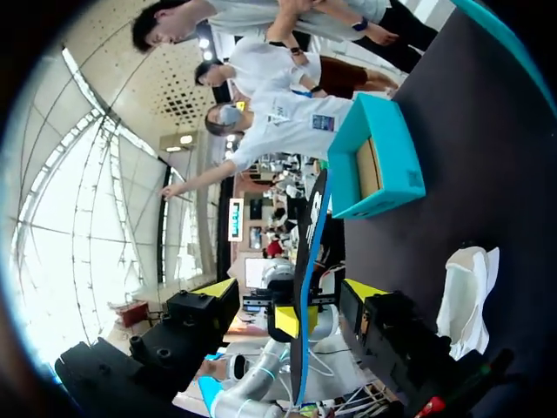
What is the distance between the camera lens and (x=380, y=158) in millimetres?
362

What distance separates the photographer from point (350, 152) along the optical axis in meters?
0.74

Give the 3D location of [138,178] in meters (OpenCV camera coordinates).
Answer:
(-4.802, -1.115, 4.240)

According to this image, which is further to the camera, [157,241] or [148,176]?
[157,241]

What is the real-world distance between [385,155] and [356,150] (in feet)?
1.28

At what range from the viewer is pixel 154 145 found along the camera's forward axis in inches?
191.93

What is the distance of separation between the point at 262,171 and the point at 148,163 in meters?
4.44

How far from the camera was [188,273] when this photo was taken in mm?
6217

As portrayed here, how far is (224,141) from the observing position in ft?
21.77

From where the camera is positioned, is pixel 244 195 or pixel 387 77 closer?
pixel 387 77

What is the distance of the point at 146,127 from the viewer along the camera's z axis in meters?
4.29

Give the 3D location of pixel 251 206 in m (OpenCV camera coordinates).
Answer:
(-1.615, -0.302, 7.358)

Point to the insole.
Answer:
[309, 279]

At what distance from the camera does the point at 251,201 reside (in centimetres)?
738.0

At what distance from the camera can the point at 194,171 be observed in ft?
20.61

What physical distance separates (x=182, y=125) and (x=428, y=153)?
302.93 inches

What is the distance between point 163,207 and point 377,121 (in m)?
6.96

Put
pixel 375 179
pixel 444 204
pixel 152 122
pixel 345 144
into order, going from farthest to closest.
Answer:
pixel 152 122
pixel 345 144
pixel 375 179
pixel 444 204
